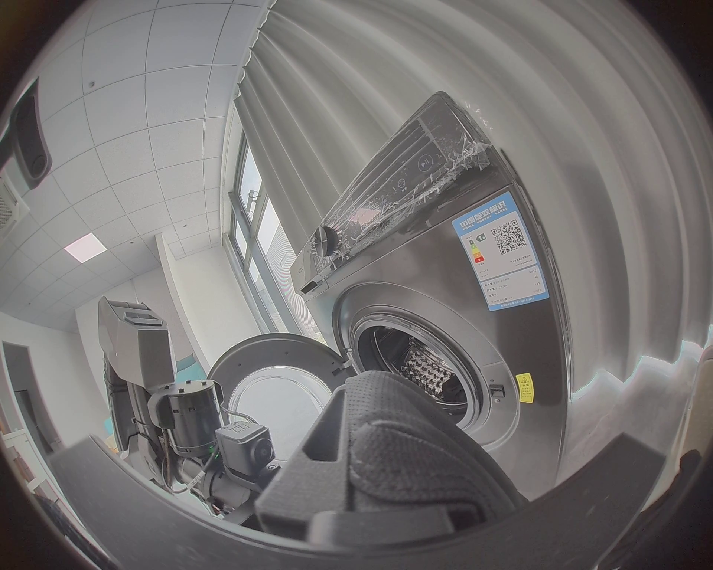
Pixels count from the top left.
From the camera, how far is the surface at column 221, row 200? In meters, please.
Roughly 2.579 m
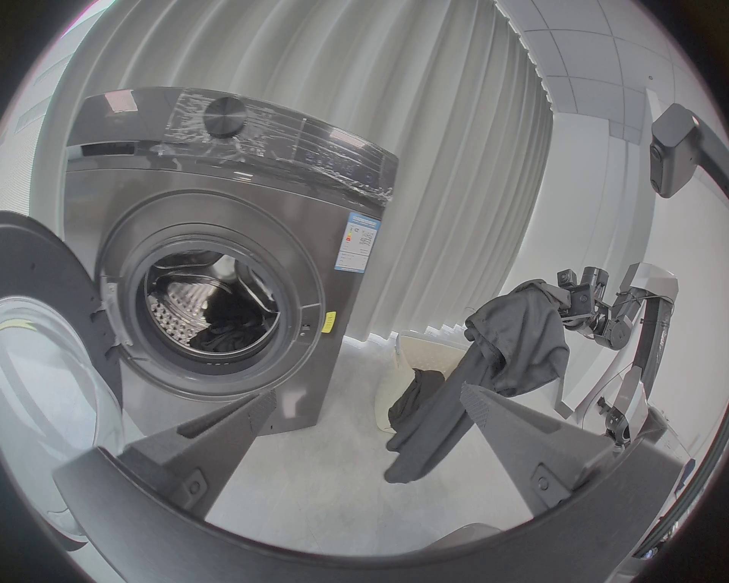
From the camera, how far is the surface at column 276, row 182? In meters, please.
Roughly 0.249 m
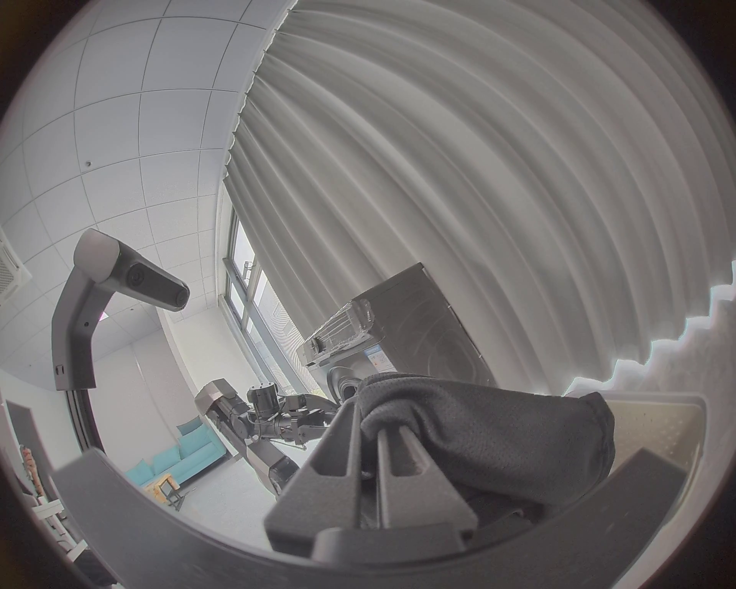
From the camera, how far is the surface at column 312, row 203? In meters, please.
Roughly 1.100 m
